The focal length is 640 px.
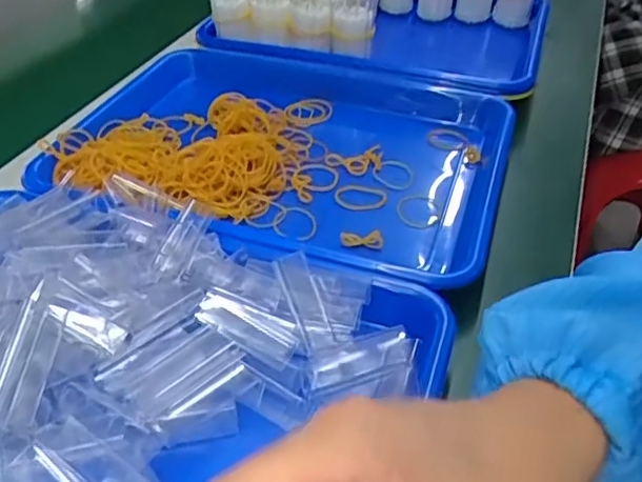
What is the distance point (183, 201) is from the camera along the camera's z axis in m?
0.443

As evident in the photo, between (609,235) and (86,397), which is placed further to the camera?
(609,235)

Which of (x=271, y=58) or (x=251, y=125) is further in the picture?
(x=271, y=58)

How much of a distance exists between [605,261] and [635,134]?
33.55 inches

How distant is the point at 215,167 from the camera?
0.463 metres

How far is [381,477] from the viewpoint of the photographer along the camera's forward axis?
0.594 feet

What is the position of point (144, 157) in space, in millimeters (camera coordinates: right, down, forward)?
(-132, -63, 476)

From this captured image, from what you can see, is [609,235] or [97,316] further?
[609,235]

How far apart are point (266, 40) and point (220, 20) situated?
0.159ft

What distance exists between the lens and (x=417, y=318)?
352 millimetres

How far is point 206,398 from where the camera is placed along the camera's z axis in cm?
32.2

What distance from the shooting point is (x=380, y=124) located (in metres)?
0.571

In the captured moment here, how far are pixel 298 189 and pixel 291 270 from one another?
5.15 inches

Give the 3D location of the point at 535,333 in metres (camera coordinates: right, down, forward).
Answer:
(0.079, 0.034, 0.236)

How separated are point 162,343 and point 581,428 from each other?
20.6 centimetres

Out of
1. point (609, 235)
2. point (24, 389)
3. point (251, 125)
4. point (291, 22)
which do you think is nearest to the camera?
point (24, 389)

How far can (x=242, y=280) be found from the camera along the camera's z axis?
14.12 inches

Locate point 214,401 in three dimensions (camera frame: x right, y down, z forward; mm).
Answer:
(-54, 82, 323)

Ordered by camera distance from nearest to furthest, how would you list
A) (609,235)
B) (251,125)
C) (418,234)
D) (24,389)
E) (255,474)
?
(255,474) < (24,389) < (418,234) < (251,125) < (609,235)

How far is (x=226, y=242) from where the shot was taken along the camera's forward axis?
39.2 cm

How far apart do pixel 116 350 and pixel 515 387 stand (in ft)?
0.650

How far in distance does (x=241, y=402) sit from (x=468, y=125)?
334 mm

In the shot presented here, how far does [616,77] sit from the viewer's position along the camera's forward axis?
1.005 m
